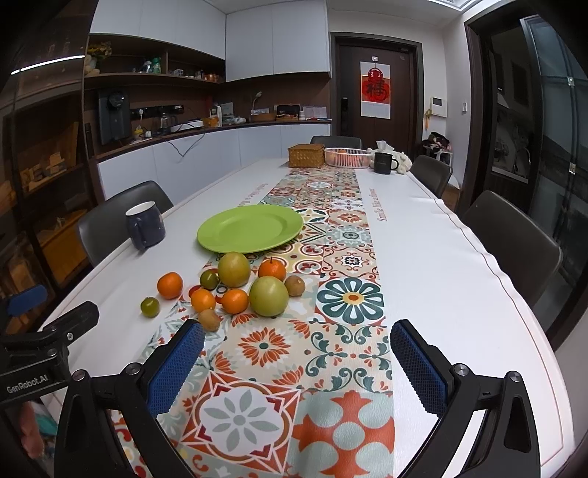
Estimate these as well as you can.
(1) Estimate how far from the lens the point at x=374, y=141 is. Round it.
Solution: approx. 88 in
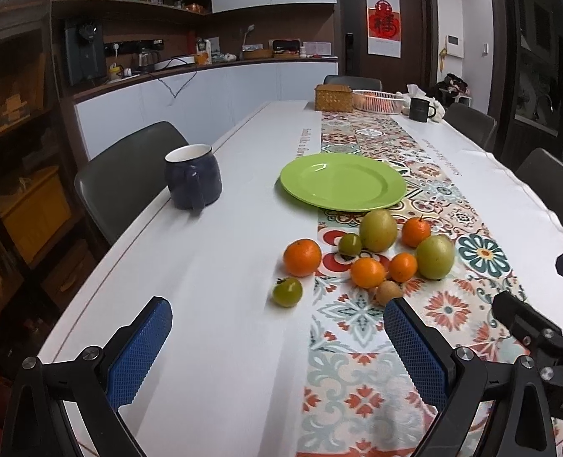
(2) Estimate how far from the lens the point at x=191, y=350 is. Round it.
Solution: approx. 8 in
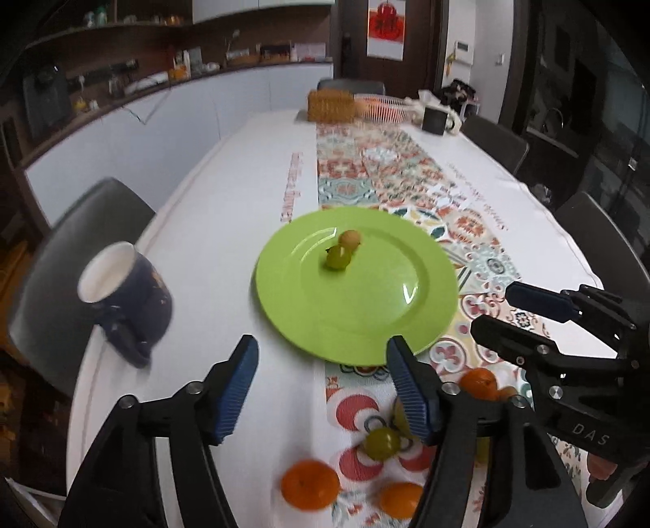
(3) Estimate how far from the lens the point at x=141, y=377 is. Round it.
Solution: approx. 8 in
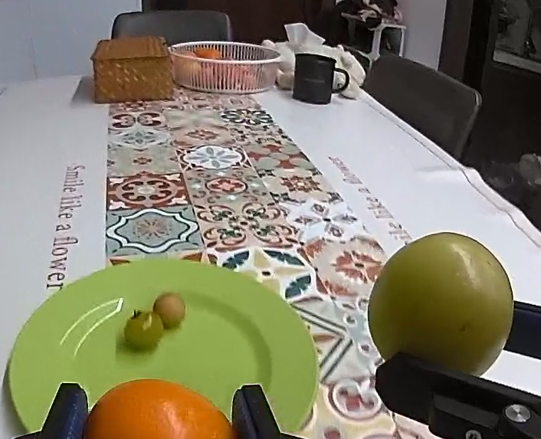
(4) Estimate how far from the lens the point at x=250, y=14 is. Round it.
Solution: approx. 93 in
